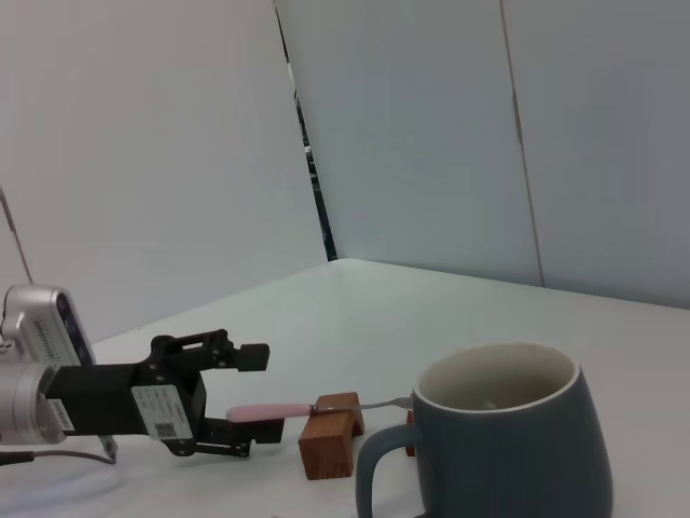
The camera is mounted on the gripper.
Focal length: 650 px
### Tell me the distance from the camera to the handle @ x=271, y=412. I need it in cm. Format: JSON
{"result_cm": 45.9}

### Between point x=654, y=33 and point x=502, y=123, which is at greater depth? Format: JSON
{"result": "point x=502, y=123"}

### Next: point x=651, y=62 or point x=308, y=155, which is closer to the camera? Format: JSON
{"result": "point x=651, y=62"}

